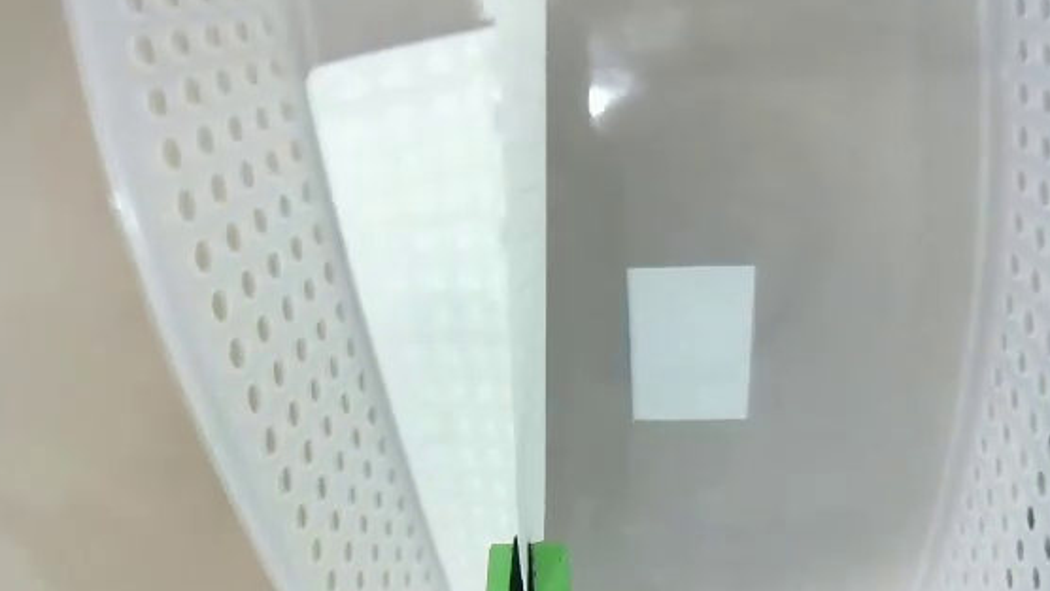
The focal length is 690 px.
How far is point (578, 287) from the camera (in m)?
0.19
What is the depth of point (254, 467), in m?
0.15
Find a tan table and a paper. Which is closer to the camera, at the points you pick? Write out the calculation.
Tan table: at (34, 403), depth ≈ 25.1 cm
Paper: at (440, 289), depth ≈ 19.6 cm
Depths: 19.6 < 25.1
Closer to the camera: paper
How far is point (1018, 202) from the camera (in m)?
0.15
